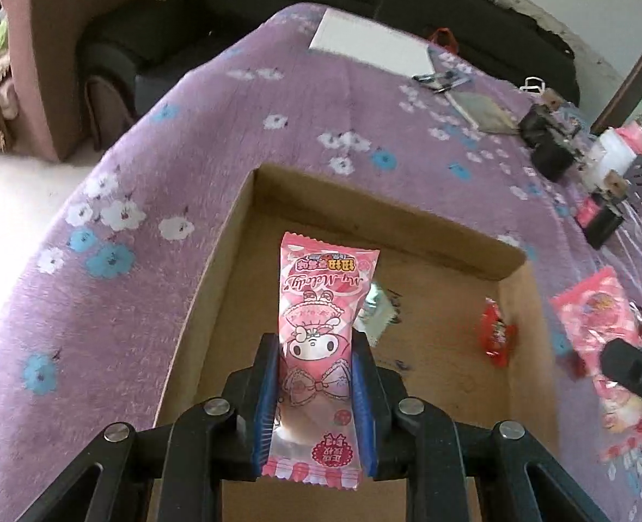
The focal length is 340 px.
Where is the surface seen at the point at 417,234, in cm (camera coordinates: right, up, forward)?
(6.2, 1.7, 21.1)

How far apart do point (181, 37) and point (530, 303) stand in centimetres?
132.0

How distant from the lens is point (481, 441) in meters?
0.067

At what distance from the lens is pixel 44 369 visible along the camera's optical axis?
12.0cm

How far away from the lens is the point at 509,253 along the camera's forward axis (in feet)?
0.707

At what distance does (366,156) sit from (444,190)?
77 mm

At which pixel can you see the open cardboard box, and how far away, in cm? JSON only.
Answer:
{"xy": [226, 247], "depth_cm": 16.3}

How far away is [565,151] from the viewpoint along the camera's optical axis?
0.343m

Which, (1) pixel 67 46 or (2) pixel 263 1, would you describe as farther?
(2) pixel 263 1

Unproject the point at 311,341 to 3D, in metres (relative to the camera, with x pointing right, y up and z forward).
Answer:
(-0.003, -0.027, 0.112)

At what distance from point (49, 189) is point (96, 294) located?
1259 mm

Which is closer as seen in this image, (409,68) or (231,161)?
(231,161)

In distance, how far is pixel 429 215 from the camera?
203 millimetres

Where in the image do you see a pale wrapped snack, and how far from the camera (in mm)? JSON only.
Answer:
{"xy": [378, 310], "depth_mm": 183}

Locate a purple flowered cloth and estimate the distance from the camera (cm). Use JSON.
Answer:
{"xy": [122, 236], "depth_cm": 17.1}

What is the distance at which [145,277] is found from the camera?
16.5 centimetres

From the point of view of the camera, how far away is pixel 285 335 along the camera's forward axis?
114 millimetres

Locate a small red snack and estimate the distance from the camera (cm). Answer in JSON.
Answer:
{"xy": [496, 340], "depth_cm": 19.2}

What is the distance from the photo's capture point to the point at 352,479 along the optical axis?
0.305 feet

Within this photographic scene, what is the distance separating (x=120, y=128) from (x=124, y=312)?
4.016 feet

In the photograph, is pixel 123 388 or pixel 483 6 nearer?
pixel 123 388
